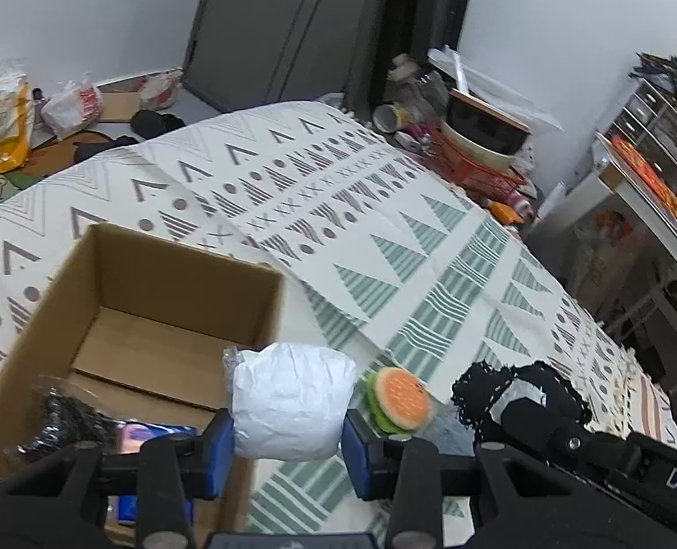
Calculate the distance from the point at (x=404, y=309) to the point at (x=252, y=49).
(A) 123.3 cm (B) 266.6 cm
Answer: A
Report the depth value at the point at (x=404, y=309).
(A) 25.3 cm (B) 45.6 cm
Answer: B
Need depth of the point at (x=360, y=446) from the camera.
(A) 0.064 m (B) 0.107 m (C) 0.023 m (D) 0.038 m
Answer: B
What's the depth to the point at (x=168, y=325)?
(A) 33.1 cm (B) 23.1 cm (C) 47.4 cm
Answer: A
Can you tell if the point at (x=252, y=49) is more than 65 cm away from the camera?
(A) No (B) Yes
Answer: B
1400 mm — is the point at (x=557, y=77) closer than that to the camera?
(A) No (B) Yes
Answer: B
